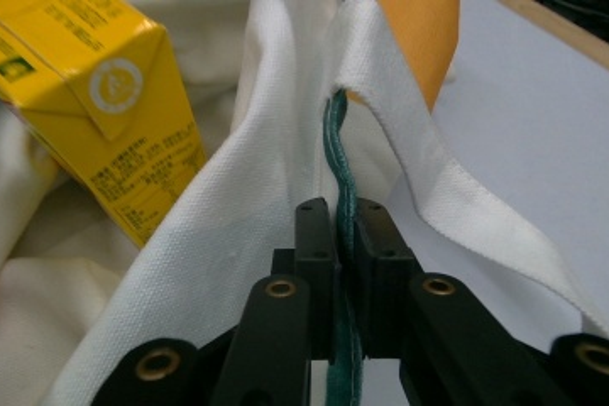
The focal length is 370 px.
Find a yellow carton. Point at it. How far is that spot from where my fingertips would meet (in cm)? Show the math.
Where the fingertips would meet: pixel (336, 224), depth ~ 11.2 cm
Yellow carton: pixel (83, 102), depth ~ 9.0 cm
Ahead = object depth - fingertip depth = 9.0 - 11.2 = -2.2 cm
Right of the fingertips ~ -6.4 cm
Down from the fingertips ~ -3.1 cm
Distance = sqrt(ahead**2 + right**2 + down**2) = sqrt((-2.2)**2 + (-6.4)**2 + (-3.1)**2) = 7.4 cm
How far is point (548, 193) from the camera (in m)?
0.202
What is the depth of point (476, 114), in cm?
22.9
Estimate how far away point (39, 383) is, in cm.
13.8
